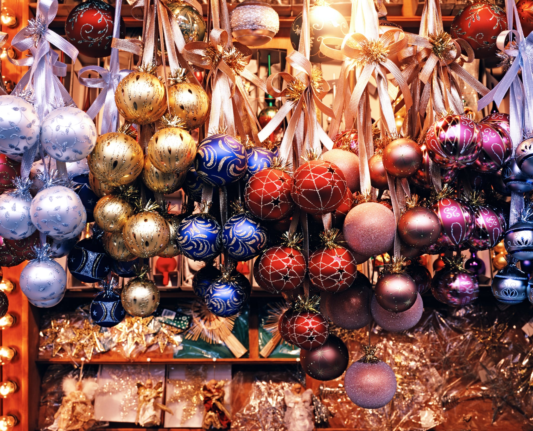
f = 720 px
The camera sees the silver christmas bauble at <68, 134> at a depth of 101 centimeters.
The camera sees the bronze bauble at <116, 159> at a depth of 103 centimeters.
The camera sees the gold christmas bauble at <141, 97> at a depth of 104 centimeters.
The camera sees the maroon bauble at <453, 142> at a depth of 102 centimeters.
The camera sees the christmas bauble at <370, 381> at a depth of 111 centimeters.
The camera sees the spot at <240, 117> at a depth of 119 centimeters.
